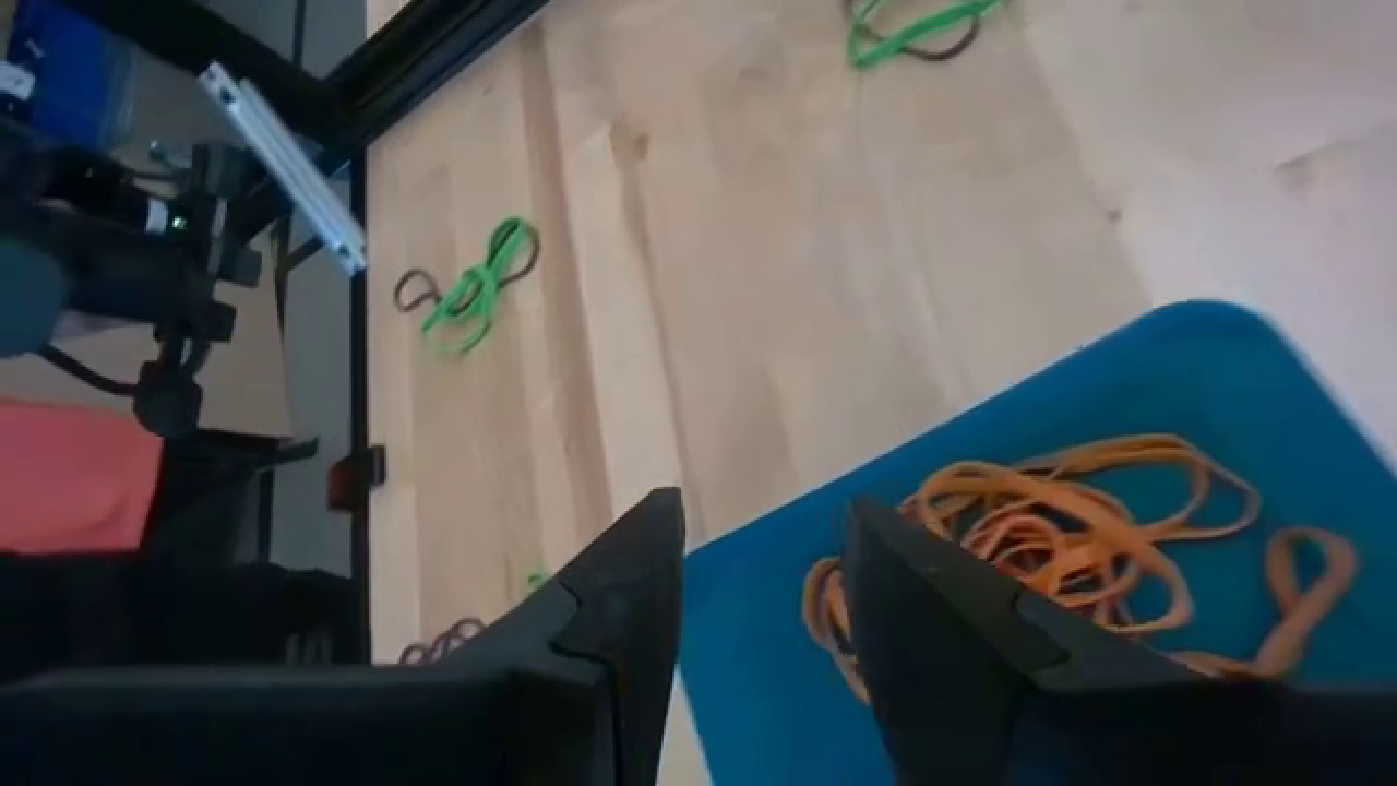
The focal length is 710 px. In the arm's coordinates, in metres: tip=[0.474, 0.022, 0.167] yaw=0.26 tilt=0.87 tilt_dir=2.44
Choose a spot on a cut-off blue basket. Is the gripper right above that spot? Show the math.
Cut-off blue basket: pixel (1195, 374)
Spot straight below the gripper: (1008, 579)
Gap right in the image ≈ 0.063 m
Gap up in the image ≈ 0.051 m
Image right, in the arm's axes = (cos(yaw), sin(yaw)) = (cos(0.26), sin(0.26)) = (0.966, 0.257)
Image up, in the arm's axes = (-sin(yaw), cos(yaw)) = (-0.257, 0.966)
Move = gap right * image right + gap up * image up = 0.063 * (0.966, 0.257) + 0.051 * (-0.257, 0.966) = (0.048, 0.065) m
Goal = tip + move = (0.474, 0.022) + (0.048, 0.065) = (0.522, 0.087) m
Distance to move = sqrt(0.048^2 + 0.065^2) = 0.081 m
Lined up (within 0.02 m)? 0.081 >= 0.02, so no
